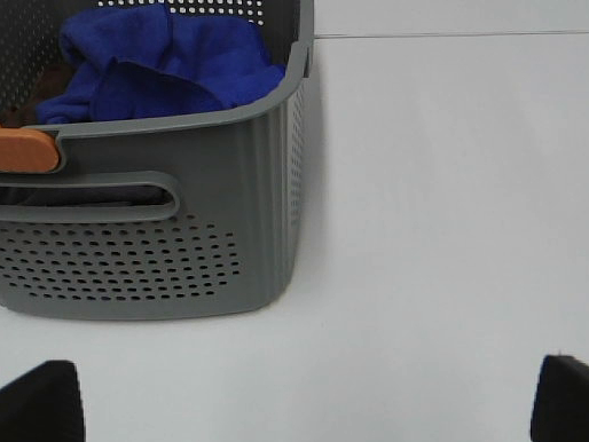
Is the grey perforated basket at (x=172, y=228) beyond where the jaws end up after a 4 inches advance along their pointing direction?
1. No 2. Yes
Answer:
2
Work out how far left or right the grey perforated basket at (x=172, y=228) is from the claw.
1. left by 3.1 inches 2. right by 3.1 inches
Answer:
1
